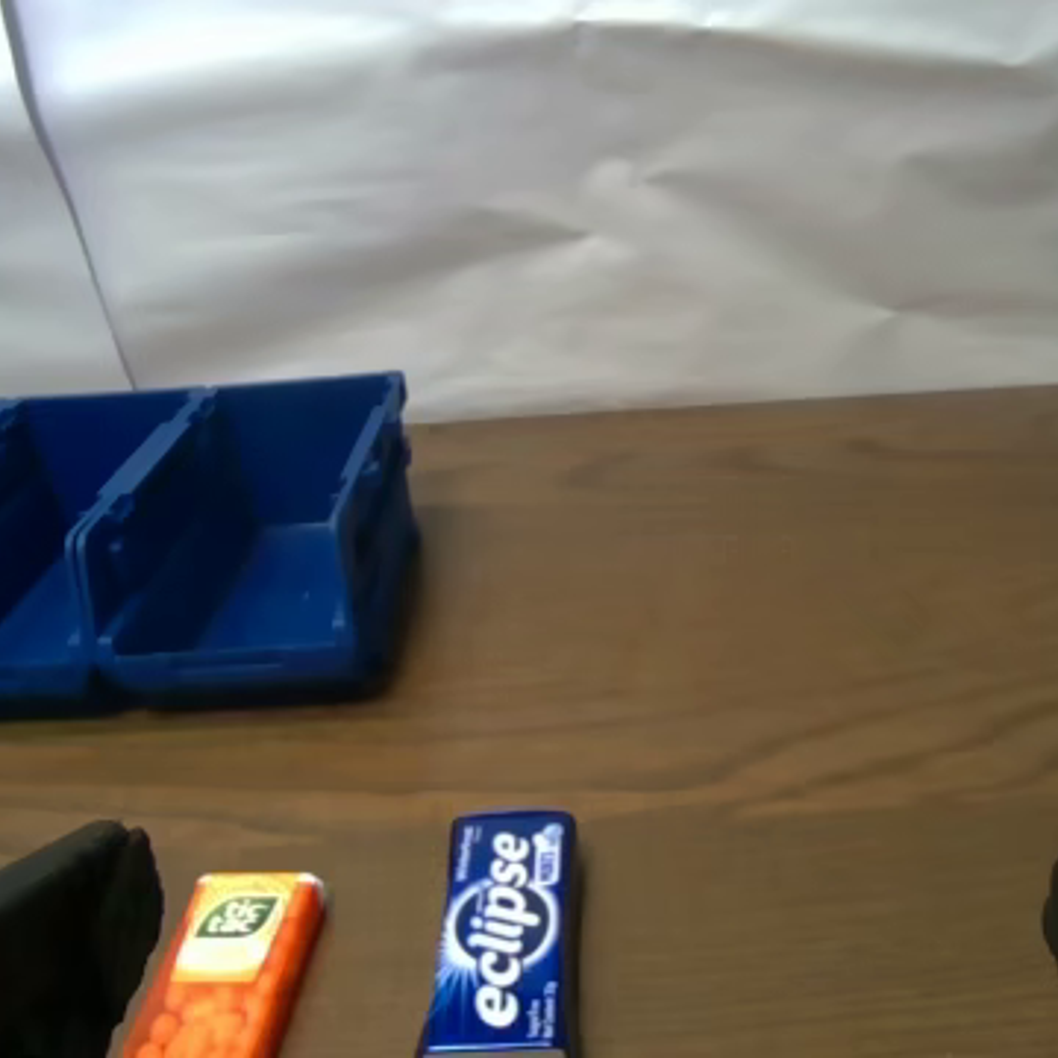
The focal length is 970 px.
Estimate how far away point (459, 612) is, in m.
0.43
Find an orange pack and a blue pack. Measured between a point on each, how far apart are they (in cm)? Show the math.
Orange pack: pixel (216, 1009), depth ≈ 25.2 cm
Blue pack: pixel (504, 1012), depth ≈ 24.0 cm
Difference in the image plane ≈ 7.7 cm
Depth difference = 25.2 - 24.0 = 1.2 cm
Straight-line distance = √(difference in the image plane² + depth difference²) = √(7.7² + 1.2²) = 7.8 cm
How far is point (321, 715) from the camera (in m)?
0.37
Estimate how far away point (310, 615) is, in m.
0.42
